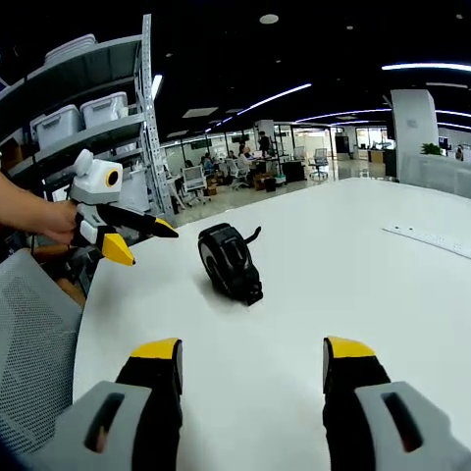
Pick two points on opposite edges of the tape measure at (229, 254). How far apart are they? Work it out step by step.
Actual size ≈ 9.4 cm
Opposite edges: (228, 224), (231, 298)
Size in the image = √((231 − 228)² + (298 − 224)²) = 74 px
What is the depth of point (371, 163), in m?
4.667
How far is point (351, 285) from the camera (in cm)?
24.1
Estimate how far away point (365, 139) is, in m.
4.694
